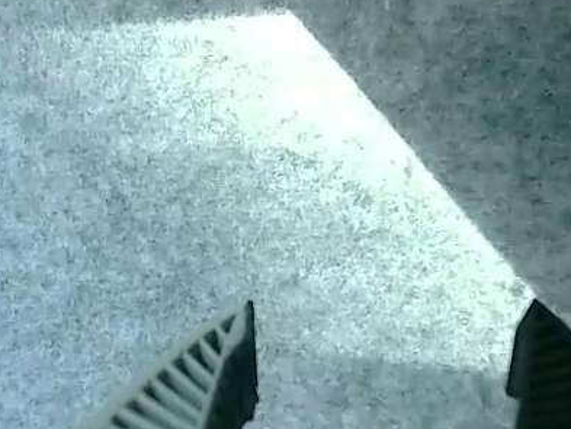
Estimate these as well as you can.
Which lies at a shorter distance from the camera: the surface at x=233, y=320 or the surface at x=185, y=229? Answer in a sentence.
The surface at x=233, y=320 is closer.

Which lies at a shorter distance from the camera: the surface at x=567, y=362 or the surface at x=304, y=362? Answer in a sentence.
The surface at x=567, y=362 is closer.

Which lies at a shorter distance from the camera: the surface at x=71, y=146 or the surface at x=465, y=287? Answer in a sentence.
The surface at x=465, y=287 is closer.

